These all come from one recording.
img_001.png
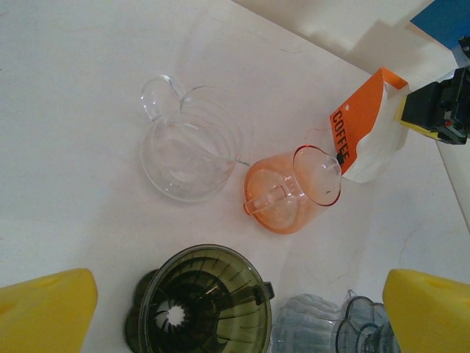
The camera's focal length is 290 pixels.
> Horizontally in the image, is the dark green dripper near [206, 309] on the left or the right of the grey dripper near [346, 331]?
left
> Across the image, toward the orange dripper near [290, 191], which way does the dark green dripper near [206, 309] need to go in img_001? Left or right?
right
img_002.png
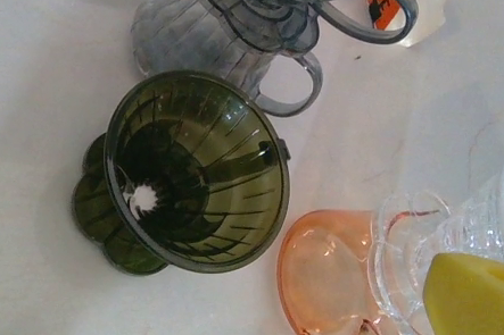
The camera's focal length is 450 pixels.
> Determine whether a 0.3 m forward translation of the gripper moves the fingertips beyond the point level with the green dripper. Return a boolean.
true
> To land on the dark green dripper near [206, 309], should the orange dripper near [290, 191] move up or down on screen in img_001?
down
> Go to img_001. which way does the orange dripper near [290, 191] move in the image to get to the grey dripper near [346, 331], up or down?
down
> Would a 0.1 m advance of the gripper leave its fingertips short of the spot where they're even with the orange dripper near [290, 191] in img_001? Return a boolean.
true
